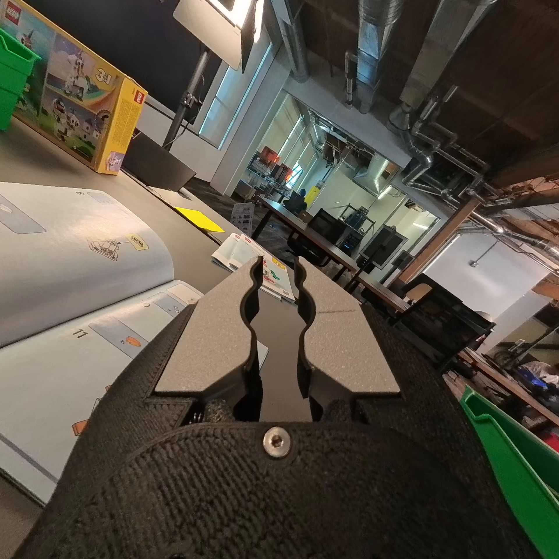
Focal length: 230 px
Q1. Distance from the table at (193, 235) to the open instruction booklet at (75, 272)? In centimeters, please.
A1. roughly 24 cm

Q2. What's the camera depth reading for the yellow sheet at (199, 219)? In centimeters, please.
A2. roughly 47 cm

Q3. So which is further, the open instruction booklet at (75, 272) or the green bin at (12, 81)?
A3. the green bin

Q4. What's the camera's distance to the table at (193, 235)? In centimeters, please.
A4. roughly 39 cm

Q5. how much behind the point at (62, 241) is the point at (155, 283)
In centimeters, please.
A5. roughly 6 cm

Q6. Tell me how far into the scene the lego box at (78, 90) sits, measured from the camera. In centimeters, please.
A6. roughly 33 cm

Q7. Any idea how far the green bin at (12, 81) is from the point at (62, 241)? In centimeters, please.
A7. roughly 29 cm

